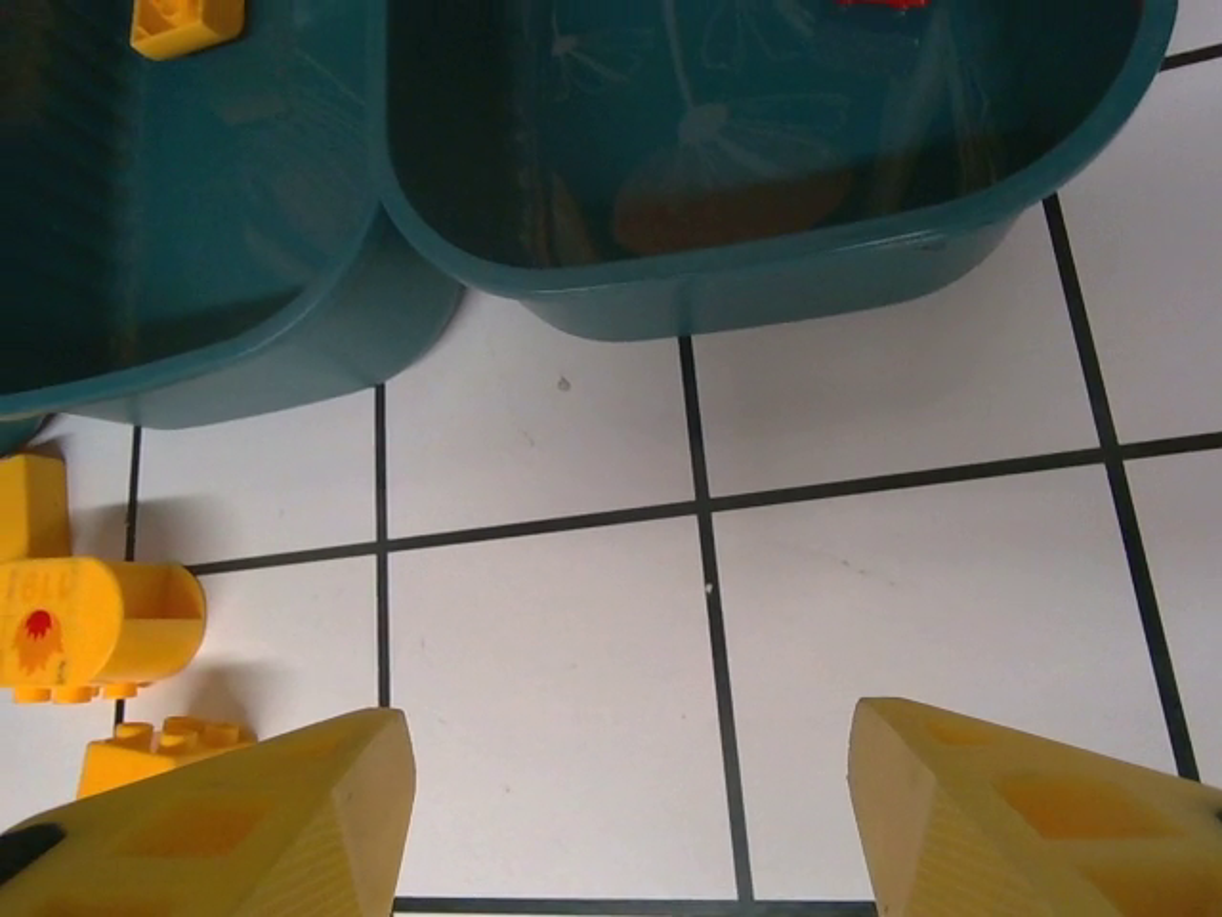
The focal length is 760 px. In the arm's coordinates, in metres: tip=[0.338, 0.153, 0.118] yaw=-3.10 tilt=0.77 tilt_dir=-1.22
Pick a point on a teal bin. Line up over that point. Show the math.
Teal bin: pixel (642, 167)
Going straight down, the gripper lands at: (744, 705)
Gap right in the picture ≈ -0.019 m
Gap up in the picture ≈ 0.155 m
Picture right, in the arm's axes = (cos(yaw), sin(yaw)) = (cos(-3.10), sin(-3.10)) = (-0.999, -0.042)
Picture up, in the arm's axes = (-sin(yaw), cos(yaw)) = (0.042, -0.999)
Move = gap right × picture right + gap up × picture up = -0.019 × (-0.999, -0.042) + 0.155 × (0.042, -0.999) = (0.025, -0.154) m
Target = tip + move = (0.338, 0.153) + (0.025, -0.154) = (0.363, -0.001) m
Distance to move = √(0.025² + (-0.154)²) = 0.156 m
Already lined up (within 0.02 m)? 0.156 ≥ 0.02, so no
